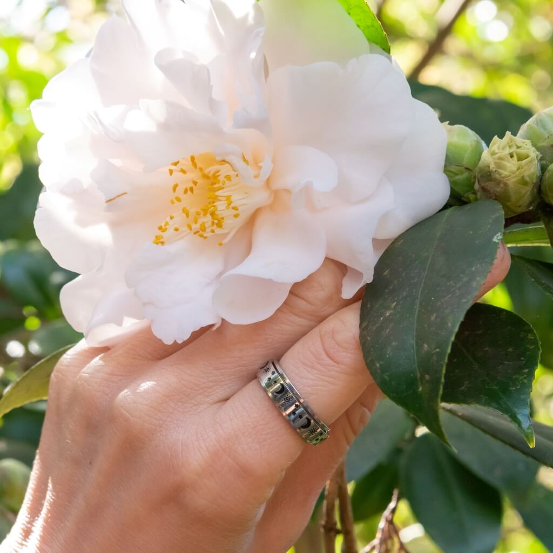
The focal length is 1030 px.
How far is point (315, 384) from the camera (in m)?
0.23
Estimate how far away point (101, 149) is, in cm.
23.6
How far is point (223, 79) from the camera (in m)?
0.23
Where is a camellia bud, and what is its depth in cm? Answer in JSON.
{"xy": [509, 174], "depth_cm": 21.8}
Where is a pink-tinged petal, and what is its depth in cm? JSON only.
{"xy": [344, 117], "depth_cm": 22.2}
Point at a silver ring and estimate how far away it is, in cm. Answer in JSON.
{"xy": [291, 404], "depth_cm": 23.1}
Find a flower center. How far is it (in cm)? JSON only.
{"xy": [207, 199], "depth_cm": 24.1}
